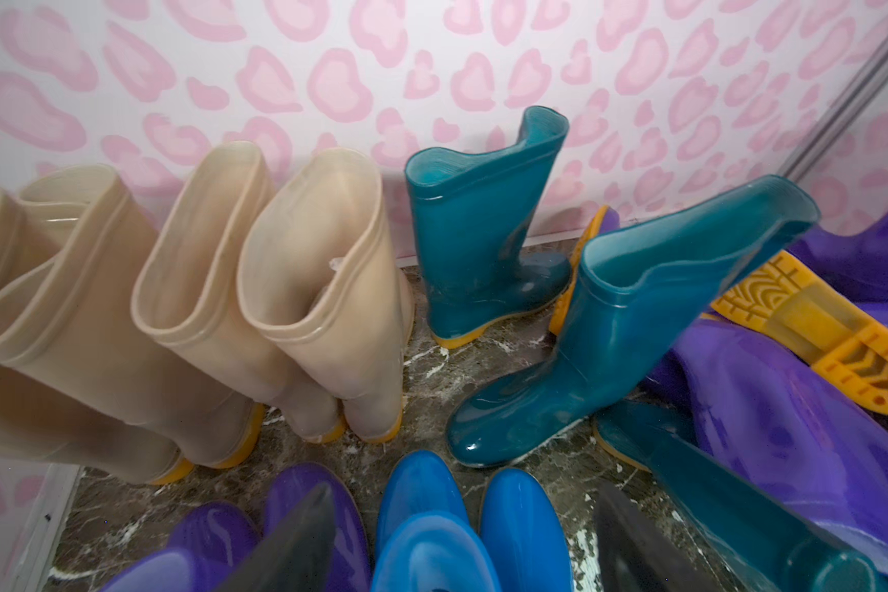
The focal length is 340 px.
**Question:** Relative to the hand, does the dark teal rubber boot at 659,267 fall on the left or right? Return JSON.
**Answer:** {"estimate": "right"}

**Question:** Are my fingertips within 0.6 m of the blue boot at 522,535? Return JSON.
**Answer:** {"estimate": true}

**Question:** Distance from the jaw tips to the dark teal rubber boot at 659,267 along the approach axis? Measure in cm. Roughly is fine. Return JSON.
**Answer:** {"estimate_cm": 12}

